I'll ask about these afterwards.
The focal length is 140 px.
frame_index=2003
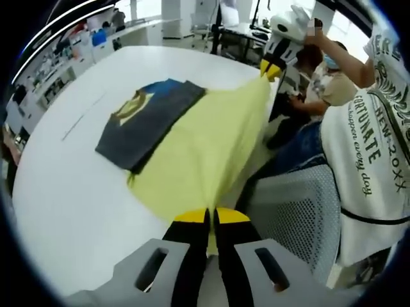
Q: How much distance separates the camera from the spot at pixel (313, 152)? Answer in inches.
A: 6.2 inches
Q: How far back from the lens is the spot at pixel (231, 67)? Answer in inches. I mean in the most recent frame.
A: 19.8 inches
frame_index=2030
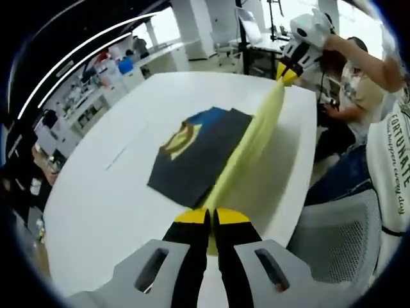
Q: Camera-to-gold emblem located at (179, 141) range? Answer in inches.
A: 15.3 inches
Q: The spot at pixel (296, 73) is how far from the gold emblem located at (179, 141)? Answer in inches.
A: 13.8 inches
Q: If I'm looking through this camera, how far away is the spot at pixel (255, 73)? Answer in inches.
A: 79.8 inches
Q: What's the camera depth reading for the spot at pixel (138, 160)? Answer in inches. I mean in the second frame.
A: 15.3 inches
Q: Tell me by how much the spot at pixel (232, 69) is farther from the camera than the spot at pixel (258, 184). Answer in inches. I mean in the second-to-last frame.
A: 9.8 inches
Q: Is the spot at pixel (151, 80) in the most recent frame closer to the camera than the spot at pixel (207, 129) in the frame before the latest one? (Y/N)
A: N
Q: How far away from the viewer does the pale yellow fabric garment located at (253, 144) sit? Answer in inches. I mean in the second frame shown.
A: 6.0 inches
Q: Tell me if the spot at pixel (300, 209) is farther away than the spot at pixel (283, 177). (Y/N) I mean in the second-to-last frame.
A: N
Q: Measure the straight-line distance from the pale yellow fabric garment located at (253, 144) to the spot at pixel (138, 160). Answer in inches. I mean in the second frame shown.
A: 14.5 inches
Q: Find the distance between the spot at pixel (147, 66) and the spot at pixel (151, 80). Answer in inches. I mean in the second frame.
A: 115.4 inches
